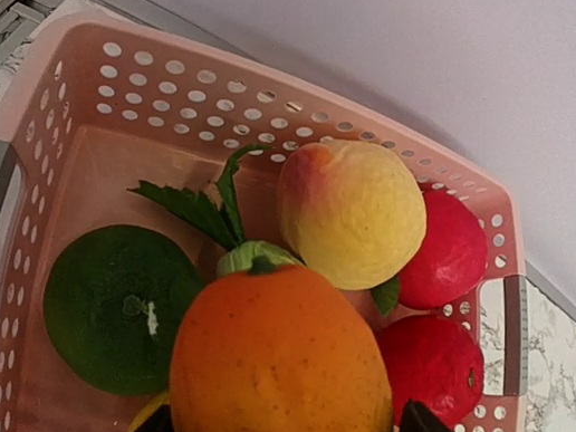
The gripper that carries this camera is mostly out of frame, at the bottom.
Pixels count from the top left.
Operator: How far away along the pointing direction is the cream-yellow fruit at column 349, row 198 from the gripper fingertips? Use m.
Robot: 0.089 metres
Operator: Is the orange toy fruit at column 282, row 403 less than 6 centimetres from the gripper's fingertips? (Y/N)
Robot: Y
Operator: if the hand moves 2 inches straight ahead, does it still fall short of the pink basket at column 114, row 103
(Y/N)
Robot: Y
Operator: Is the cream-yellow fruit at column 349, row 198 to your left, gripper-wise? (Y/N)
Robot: N
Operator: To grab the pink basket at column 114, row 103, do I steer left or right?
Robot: left
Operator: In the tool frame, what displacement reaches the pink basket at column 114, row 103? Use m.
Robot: left 0.092 metres; up 0.074 metres; forward 0.122 metres
